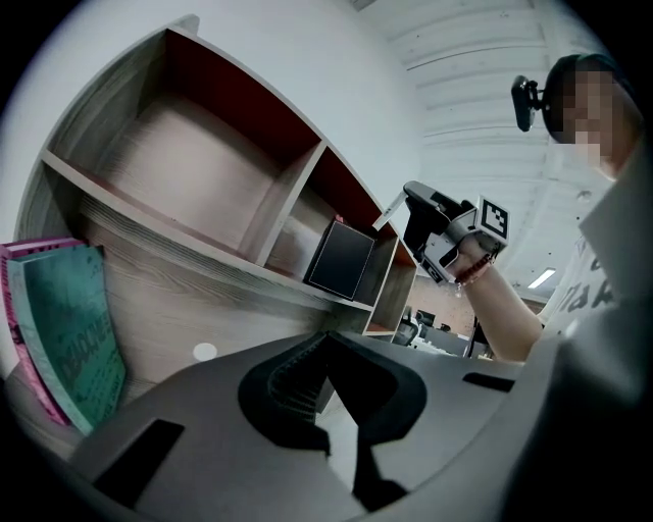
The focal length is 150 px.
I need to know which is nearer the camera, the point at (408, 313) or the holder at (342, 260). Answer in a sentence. Of the point at (408, 313) and the holder at (342, 260), nearest the camera position is the holder at (342, 260).
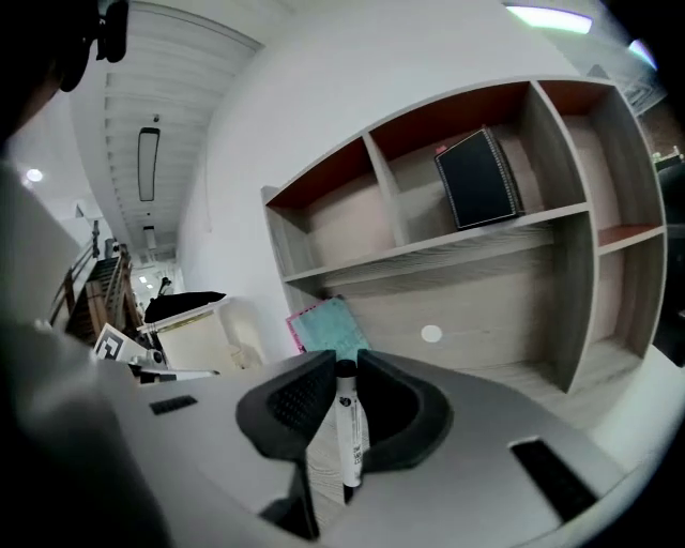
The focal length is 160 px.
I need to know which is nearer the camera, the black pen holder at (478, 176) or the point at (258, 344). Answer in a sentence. Of the black pen holder at (478, 176) and the point at (258, 344), nearest the camera position is the black pen holder at (478, 176).
